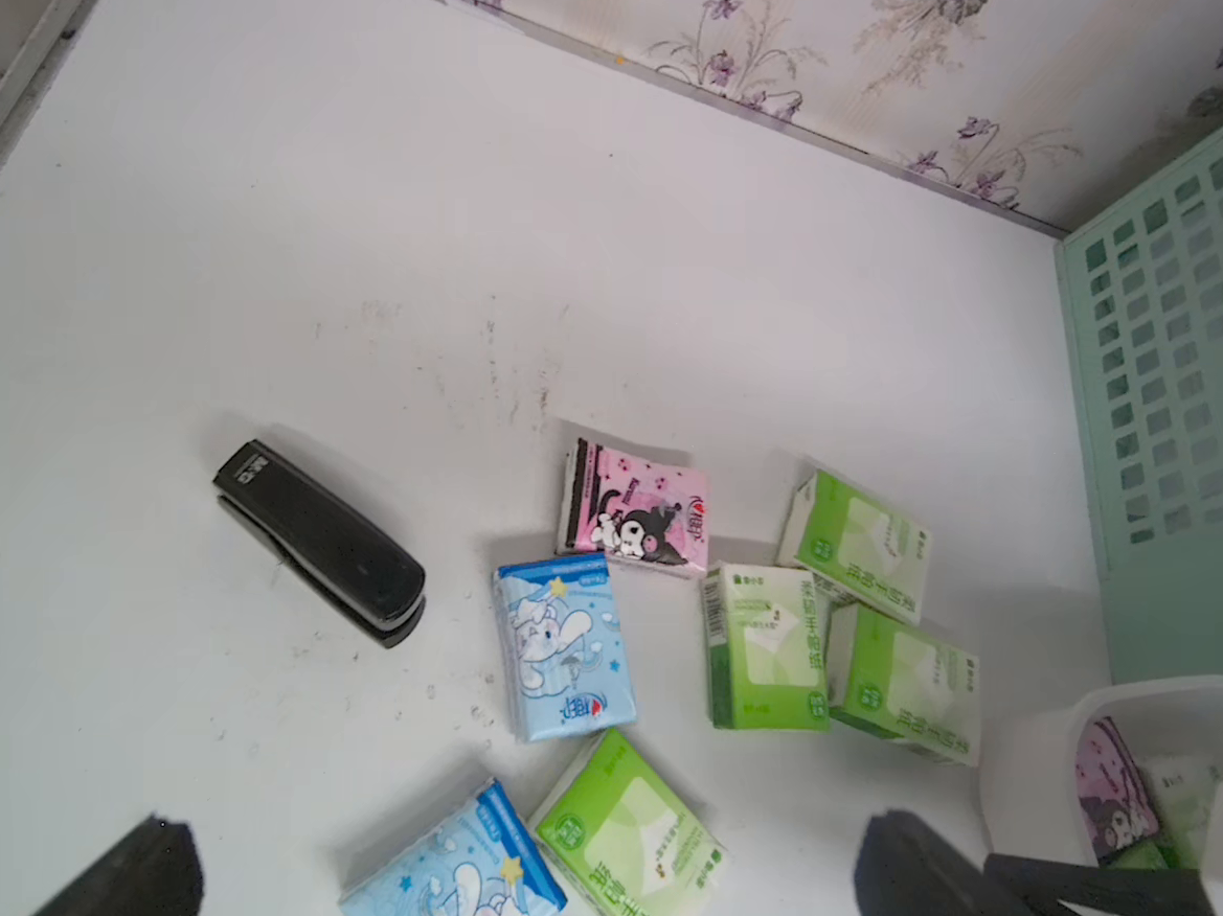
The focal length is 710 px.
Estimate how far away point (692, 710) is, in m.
0.35
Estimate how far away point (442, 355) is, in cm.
38.6
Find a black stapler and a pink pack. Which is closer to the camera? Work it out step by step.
Black stapler: at (323, 544), depth ≈ 29.4 cm
Pink pack: at (632, 509), depth ≈ 34.9 cm
Depths: 29.4 < 34.9
Closer to the camera: black stapler
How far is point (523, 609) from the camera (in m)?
0.32
